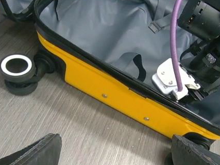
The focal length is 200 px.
Question: How far left or right should I steer the arm to line up with the luggage near (109, 91)? No need to be exact.
Answer: 13 mm left or so.

Question: Tell me the distance from the viewpoint to the luggage near (109, 91). No need to be exact.
Answer: Close to 349 mm.

